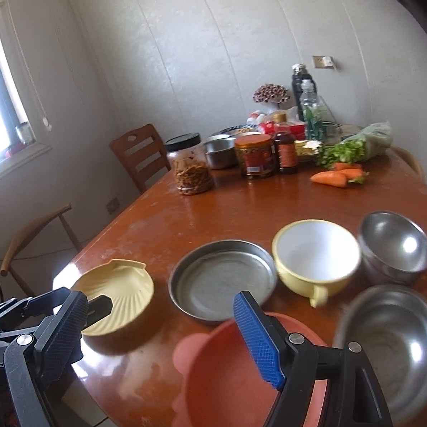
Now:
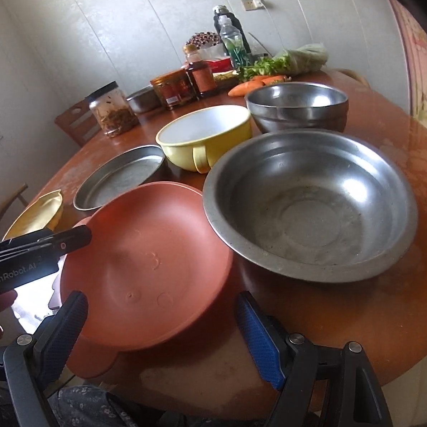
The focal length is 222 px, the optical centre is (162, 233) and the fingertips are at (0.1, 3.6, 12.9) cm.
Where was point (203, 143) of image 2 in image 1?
[325, 284]
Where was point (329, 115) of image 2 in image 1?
[418, 277]
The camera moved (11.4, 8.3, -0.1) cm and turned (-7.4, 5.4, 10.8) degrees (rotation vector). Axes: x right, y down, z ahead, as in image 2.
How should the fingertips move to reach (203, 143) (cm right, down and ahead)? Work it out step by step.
In image 1: (325, 284)
Lens distortion: too large to triangulate
Depth by eye: about 19.2 cm
Right of the camera: about 3.8 cm
Down from the camera: about -8.5 cm
From the fingertips = (right, down, depth) - fingertips = (3.8, -8.5, 19.2) - (0.1, 3.6, 12.9) = (3.7, -12.1, 6.3) cm
Is that point where the fingertips would close? no
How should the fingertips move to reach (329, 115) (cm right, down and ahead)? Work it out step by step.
In image 1: (418, 277)
Lens distortion: too large to triangulate
Depth by eye: about 13.1 cm
Right of the camera: about 14.7 cm
Down from the camera: about -10.4 cm
From the fingertips = (right, down, depth) - fingertips = (14.7, -10.4, 13.1) - (0.1, 3.6, 12.9) = (14.6, -14.0, 0.2) cm
Is that point where the fingertips would close? no
